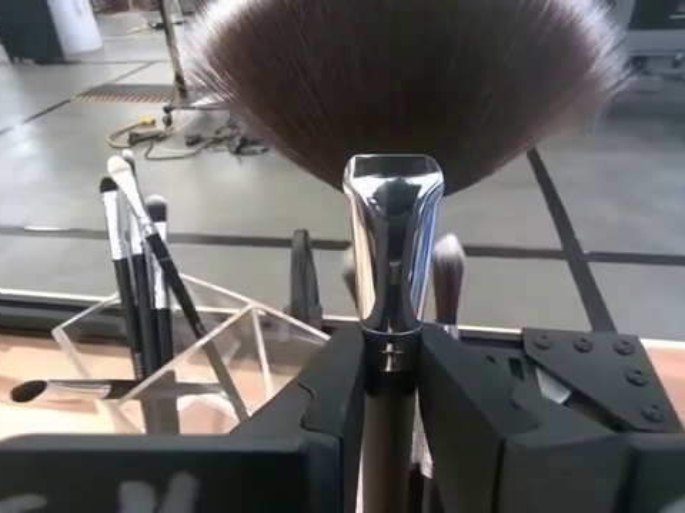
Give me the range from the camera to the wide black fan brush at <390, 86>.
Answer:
9.0cm
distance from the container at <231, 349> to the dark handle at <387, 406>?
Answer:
10.7cm
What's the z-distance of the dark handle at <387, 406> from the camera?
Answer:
9.6cm
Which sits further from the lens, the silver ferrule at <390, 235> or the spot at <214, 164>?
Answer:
the spot at <214, 164>
